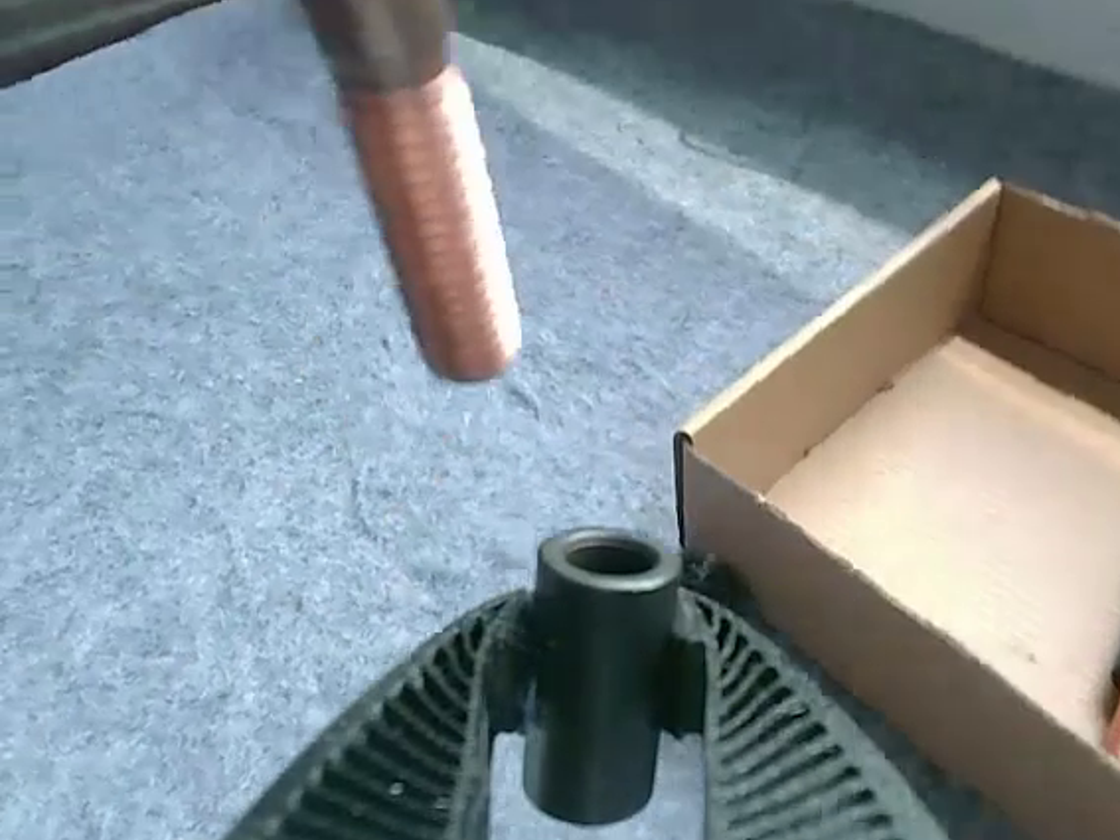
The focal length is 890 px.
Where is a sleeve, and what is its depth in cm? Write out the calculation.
Location: (597, 710)
Endpoints: (590, 825), (609, 529)
Size in pixels = √((609 − 590)² + (825 − 529)²) = 297 px
Physical size ≈ 4.0 cm
Depth = focal length × physical size ÷ size in pixels = 890 × 4.0 ÷ 297 = 12.0 cm
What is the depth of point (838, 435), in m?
0.29
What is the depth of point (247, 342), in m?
0.34
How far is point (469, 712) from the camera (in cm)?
9.9
